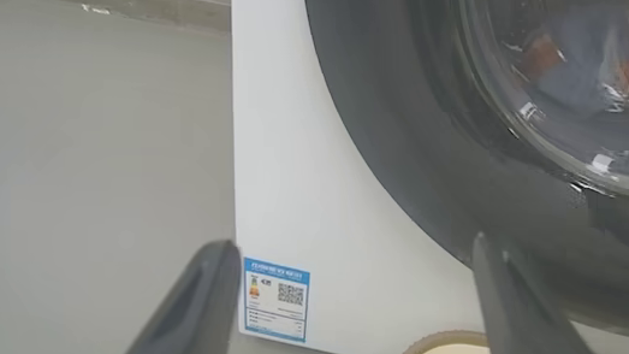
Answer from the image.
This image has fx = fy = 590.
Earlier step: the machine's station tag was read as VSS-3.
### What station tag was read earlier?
The station tag was read as VSS-3.

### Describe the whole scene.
A white front-loading machine with a dark ring around its round glass door fills the right side of the view, beside a plain grey surface. A blue and white label with a QR code is stuck near its lower left corner. Two dark gripper fingers reach in from the bottom, and part of a round cream and tan object shows between them at the edge.

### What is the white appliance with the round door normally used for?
It is normally used for washing laundry.

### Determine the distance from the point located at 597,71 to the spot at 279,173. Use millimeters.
274

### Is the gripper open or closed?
It is open.

